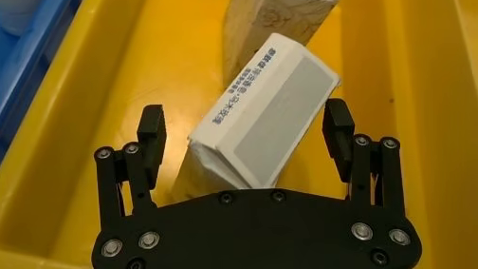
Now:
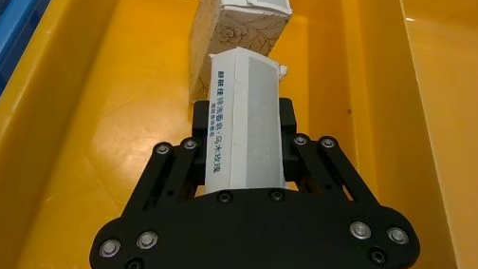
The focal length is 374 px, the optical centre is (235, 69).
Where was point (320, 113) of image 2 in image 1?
[355, 103]
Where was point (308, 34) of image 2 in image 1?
[342, 23]
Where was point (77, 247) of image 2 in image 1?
hidden
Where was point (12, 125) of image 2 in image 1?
[57, 103]
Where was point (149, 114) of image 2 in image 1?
[183, 98]
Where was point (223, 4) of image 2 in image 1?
out of view
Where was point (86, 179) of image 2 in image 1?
hidden
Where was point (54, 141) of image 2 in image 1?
[91, 121]
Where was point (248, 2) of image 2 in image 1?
out of view
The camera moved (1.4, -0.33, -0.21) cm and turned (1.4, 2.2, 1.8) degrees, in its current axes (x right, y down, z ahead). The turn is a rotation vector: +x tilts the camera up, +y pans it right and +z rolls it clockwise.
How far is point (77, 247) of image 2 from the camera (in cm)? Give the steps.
Same point in image 1: hidden, so can't triangulate
Depth ≈ 19.7 cm
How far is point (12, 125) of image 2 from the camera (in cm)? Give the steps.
Same point in image 1: (57, 103)
Lens distortion: small
Without the rotation = (57, 103) rotated by (-1.4, -2.2, -1.8) degrees = (40, 119)
Disparity in x = 40 − 12 = 28 px
Pixels from centre = 40 − 235 = -195 px
Depth = (focal length × move right − pixels from centre × move ahead) ÷ disparity = (374 × 1.4 − (-195) × (-0.21)) ÷ 28 = (523.6 − 40.95) ÷ 28 = 482.65 ÷ 28 = 17.2 cm
